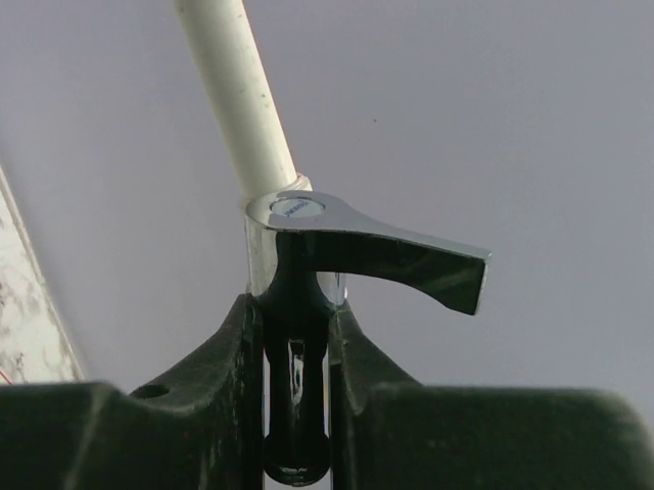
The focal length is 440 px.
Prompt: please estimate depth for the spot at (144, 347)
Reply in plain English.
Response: 0.619 m, roughly.

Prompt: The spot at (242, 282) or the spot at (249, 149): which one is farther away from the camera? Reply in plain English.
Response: It's the spot at (242, 282).

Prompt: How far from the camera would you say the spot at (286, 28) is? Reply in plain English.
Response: Its depth is about 0.552 m.

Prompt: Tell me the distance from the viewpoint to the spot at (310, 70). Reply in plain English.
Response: Its depth is about 0.559 m.

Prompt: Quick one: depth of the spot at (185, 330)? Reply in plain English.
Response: 0.615 m from the camera.

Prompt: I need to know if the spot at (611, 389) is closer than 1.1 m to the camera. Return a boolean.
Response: true

